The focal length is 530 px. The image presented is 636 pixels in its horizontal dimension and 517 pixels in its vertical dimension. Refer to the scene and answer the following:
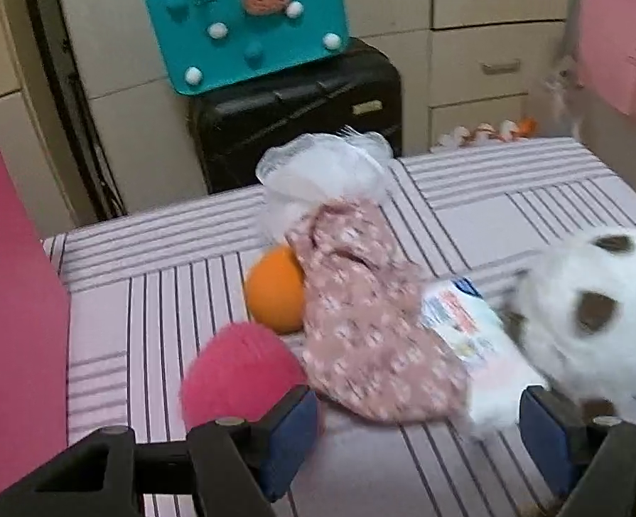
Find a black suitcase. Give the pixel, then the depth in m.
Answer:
(300,111), 0.821 m

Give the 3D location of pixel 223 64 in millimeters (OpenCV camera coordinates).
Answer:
(-157, -302, 791)

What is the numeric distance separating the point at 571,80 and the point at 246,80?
70.9 cm

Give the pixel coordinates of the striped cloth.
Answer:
[172, 295]

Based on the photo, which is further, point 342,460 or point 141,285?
point 141,285

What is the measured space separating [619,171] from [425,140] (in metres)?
0.446

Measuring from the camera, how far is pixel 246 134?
2.698 feet

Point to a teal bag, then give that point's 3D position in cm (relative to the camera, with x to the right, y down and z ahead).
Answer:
[249,18], at (-11.7, -36.4, 75.4)

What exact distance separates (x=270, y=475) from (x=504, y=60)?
117.5 cm

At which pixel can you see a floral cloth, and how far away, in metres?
[368, 323], 0.206 metres

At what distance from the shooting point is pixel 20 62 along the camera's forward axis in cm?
94.9

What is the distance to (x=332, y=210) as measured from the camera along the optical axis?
0.728 ft

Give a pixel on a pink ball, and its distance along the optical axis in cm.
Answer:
[239, 375], 21.2 cm

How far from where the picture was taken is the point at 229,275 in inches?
12.28

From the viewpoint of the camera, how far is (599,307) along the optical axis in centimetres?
18.7

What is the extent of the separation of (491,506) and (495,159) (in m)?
0.266

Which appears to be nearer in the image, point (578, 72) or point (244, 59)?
point (244, 59)

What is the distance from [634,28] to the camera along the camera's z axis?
74.2 centimetres

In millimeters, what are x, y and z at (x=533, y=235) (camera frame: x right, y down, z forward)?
(133, -15, 311)

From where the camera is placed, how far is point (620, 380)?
0.190m

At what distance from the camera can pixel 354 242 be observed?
212mm

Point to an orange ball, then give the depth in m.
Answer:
(276, 289), 0.257 m

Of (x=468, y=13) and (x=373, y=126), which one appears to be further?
(x=468, y=13)
